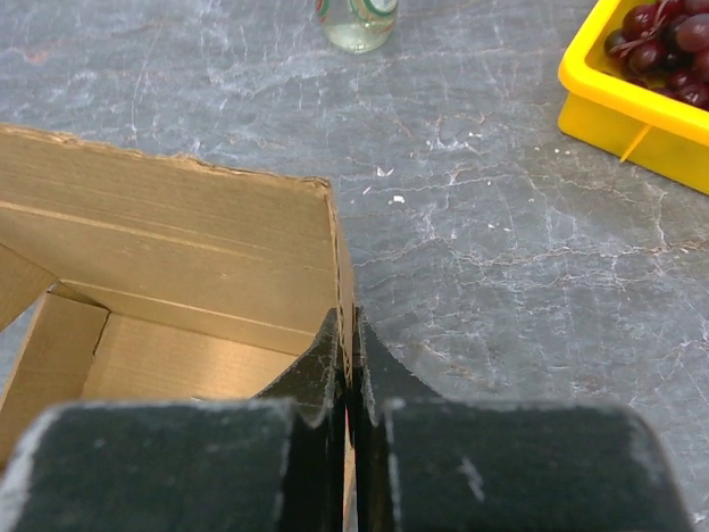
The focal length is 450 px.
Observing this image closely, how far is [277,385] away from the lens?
0.087 metres

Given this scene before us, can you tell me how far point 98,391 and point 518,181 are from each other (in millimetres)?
300

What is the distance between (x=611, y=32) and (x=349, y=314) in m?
0.297

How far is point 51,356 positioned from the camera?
0.779 feet

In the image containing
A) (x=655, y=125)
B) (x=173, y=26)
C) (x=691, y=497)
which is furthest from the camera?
(x=173, y=26)

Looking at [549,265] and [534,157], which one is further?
[534,157]

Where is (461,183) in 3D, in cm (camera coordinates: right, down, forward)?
(7.4, -5.7, 30.8)

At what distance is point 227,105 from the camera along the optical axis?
352 millimetres

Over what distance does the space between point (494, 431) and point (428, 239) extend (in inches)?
10.48

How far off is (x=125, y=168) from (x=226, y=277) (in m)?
0.066

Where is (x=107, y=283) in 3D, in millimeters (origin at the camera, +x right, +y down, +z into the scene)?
(-123, 9, 220)

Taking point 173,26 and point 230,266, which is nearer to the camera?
point 230,266

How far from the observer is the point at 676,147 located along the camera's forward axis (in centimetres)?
26.4

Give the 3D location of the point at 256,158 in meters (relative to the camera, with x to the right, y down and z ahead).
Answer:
(-0.073, -0.080, 0.330)

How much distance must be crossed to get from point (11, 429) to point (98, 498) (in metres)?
0.257

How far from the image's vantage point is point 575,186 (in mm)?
300

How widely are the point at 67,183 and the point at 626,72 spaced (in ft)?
1.143

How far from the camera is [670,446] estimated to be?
237 mm

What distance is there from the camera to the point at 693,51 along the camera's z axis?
269 mm

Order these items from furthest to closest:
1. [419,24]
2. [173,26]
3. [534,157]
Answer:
[173,26] → [419,24] → [534,157]

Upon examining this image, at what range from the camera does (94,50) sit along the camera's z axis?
1.277 ft

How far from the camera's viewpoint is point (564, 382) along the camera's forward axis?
0.832 ft
